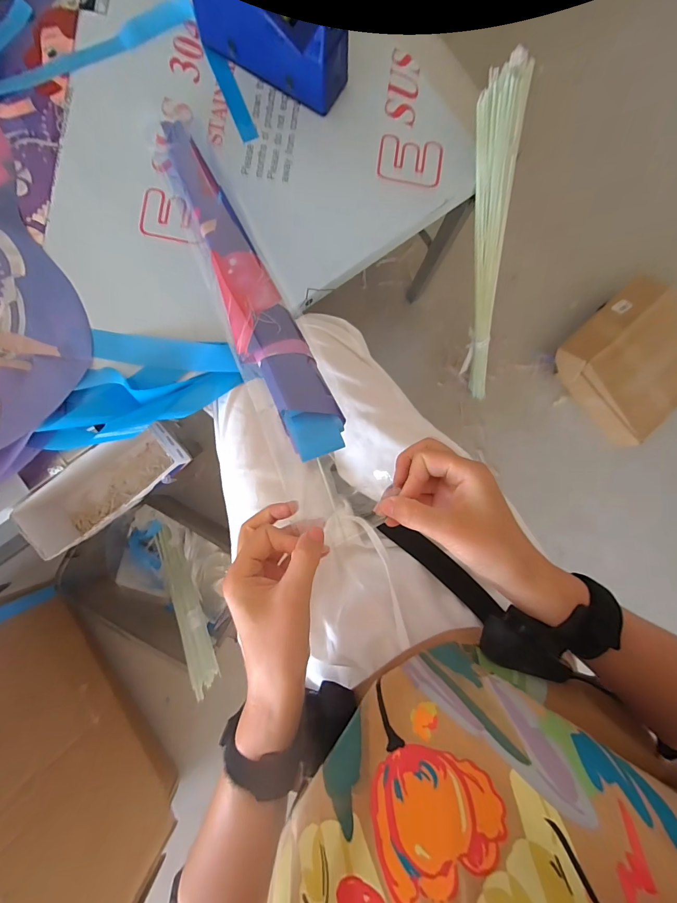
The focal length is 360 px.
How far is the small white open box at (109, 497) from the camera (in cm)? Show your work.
Edge pixels: (27, 541), (171, 433)
Real span ≈ 26.7 cm
Span in the image = √((171 − 27)² + (541 − 433)²) = 180 px
Depth = focal length × real span / span in the image = 360 × 26.7 / 180 = 53.4 cm
